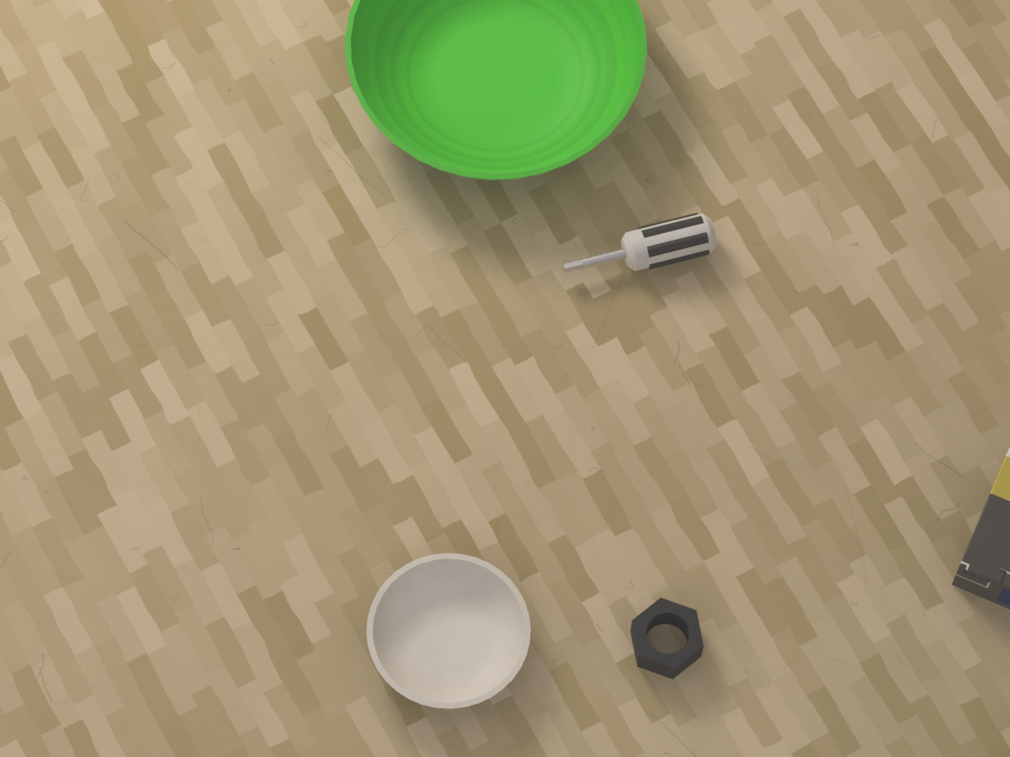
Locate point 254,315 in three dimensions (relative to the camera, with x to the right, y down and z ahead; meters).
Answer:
(-0.128, -0.032, 1.705)

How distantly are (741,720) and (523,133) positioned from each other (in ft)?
1.10

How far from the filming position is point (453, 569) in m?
1.64

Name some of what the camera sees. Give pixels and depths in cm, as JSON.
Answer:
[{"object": "screwdriver", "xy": [658, 245], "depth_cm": 170.1}]

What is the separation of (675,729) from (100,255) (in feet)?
1.26

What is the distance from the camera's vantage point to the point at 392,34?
175.5cm

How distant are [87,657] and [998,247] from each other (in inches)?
20.13

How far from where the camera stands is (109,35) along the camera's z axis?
5.800 feet

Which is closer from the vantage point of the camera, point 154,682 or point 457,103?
point 154,682

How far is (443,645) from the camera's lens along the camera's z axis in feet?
5.36

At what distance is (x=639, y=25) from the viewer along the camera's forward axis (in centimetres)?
173.2

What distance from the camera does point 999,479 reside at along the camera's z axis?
5.400 feet

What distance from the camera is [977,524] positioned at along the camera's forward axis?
5.370 ft

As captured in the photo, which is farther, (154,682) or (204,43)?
(204,43)

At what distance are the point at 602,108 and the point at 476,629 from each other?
0.29m

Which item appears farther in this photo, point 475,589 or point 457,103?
point 457,103

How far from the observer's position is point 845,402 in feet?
5.55

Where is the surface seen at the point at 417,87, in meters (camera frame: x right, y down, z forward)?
(-0.046, -0.153, 1.754)
